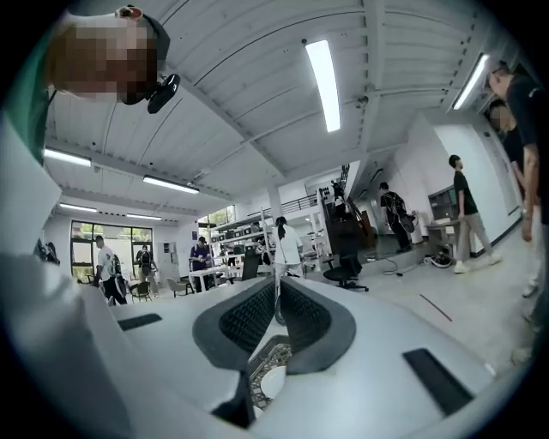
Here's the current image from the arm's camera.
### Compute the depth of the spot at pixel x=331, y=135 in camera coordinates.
220.1 cm.

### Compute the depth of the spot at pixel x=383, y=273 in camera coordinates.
214.2 cm.

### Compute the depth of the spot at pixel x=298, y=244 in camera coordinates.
206.0 cm.

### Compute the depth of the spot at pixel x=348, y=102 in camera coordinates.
146.4 cm.

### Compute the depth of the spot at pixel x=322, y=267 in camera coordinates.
309.2 cm.

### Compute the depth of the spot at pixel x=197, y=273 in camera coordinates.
260.9 cm.

